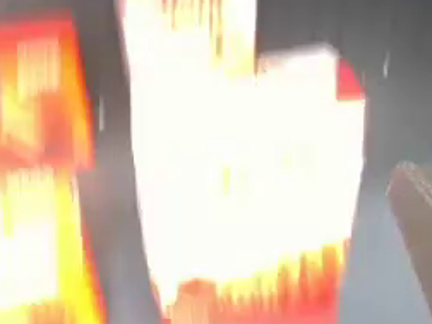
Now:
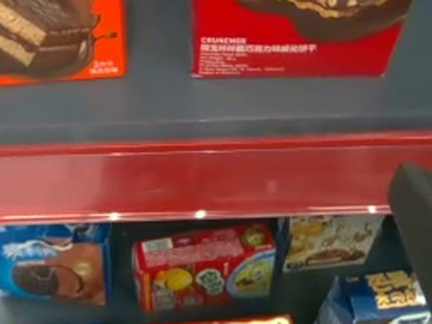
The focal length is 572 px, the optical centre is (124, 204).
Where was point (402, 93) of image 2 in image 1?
out of view
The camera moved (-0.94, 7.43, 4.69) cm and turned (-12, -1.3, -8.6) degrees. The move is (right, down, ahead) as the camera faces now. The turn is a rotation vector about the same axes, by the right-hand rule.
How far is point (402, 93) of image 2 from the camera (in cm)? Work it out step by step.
In image 1: out of view, so can't triangulate
Depth: about 26.6 cm
